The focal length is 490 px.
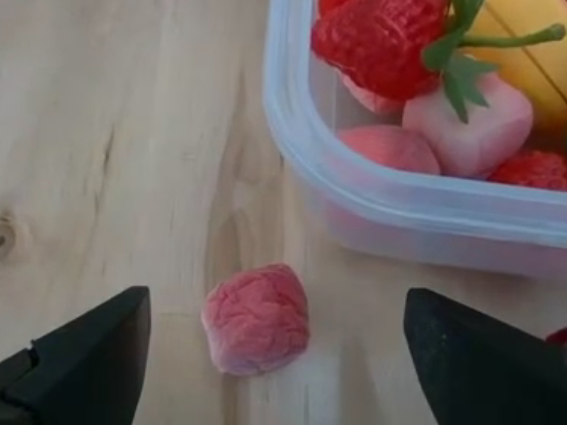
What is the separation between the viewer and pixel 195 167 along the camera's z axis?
155 millimetres

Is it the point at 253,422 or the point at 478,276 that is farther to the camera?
the point at 478,276

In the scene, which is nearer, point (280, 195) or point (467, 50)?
point (467, 50)

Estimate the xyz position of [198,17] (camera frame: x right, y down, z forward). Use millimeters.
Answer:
(-32, -72, 180)

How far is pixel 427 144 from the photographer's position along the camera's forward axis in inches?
5.45

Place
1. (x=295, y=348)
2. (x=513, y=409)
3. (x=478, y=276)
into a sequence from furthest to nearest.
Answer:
1. (x=478, y=276)
2. (x=295, y=348)
3. (x=513, y=409)

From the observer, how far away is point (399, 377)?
137 mm

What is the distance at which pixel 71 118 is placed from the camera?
0.157 meters

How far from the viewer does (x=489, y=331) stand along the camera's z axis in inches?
3.34

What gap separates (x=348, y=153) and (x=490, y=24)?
87mm

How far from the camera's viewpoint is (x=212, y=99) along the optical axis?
16.6 centimetres

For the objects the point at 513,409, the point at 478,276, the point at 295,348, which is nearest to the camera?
the point at 513,409

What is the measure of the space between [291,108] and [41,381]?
0.058 meters

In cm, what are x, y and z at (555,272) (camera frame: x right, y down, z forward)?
(7.9, 1.8, 15.1)

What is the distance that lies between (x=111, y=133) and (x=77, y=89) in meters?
0.022

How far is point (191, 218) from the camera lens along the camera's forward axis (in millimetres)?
148

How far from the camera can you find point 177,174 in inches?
6.03

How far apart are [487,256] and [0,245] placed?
14.0cm

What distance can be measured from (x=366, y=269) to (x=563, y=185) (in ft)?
0.179

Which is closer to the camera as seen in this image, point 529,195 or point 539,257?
point 529,195

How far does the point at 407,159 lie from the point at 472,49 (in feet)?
0.116

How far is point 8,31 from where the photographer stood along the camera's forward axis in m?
0.168

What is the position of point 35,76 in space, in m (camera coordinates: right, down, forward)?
(-0.086, -0.047, 0.162)
